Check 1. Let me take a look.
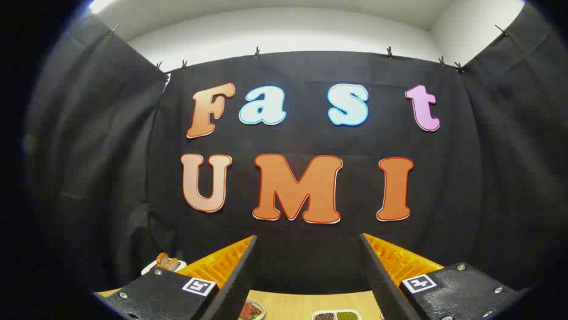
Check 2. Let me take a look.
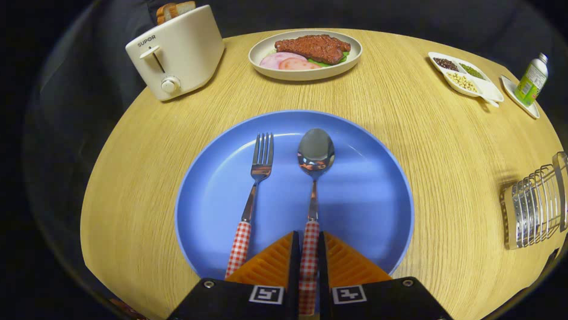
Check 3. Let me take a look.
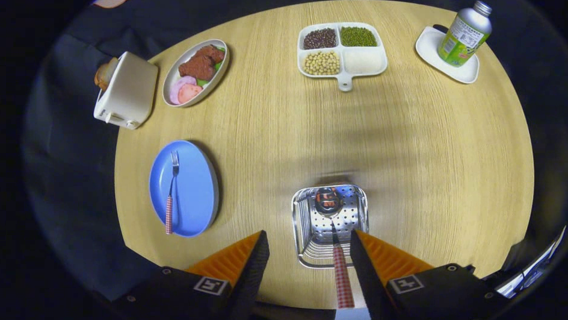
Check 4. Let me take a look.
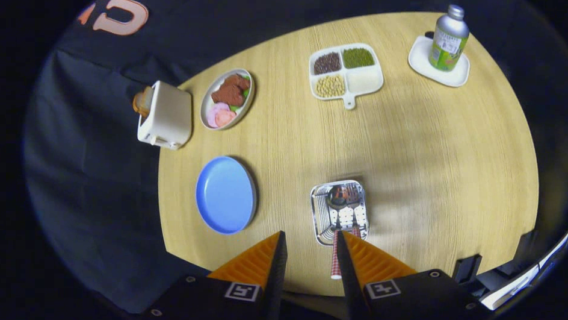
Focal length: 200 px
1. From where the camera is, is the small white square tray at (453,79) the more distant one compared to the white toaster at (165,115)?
No.
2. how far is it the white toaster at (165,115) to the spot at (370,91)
Approximately 55.1 cm.
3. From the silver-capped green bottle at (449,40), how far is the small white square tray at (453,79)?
Approximately 12.0 cm.
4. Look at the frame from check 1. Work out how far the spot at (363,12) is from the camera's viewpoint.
Approximately 139.2 cm.
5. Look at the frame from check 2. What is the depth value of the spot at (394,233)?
Approximately 13.3 cm.
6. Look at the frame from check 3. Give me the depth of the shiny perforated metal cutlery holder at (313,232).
Approximately 25.9 cm.
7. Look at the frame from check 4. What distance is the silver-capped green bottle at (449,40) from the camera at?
Approximately 17.2 cm.
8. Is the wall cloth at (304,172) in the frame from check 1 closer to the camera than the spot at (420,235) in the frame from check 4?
No.
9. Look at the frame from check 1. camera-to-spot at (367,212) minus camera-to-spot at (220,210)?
Approximately -12.3 cm.
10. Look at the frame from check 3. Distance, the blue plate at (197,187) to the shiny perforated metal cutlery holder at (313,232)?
Approximately 23.2 cm.
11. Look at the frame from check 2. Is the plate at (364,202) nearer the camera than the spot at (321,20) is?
Yes.
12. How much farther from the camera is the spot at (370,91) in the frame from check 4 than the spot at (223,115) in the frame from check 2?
7.6 cm.
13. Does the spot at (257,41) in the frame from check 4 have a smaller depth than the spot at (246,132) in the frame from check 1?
Yes.
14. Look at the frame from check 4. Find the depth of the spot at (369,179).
Approximately 32.8 cm.
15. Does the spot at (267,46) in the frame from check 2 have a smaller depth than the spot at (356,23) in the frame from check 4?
Yes.
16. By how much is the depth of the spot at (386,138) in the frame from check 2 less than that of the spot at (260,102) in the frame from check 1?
69.3 cm.
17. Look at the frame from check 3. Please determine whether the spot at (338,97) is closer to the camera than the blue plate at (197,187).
Yes.
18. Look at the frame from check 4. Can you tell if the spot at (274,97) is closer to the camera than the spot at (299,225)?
No.
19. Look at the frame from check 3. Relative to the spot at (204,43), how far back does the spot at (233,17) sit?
Approximately 6.3 cm.
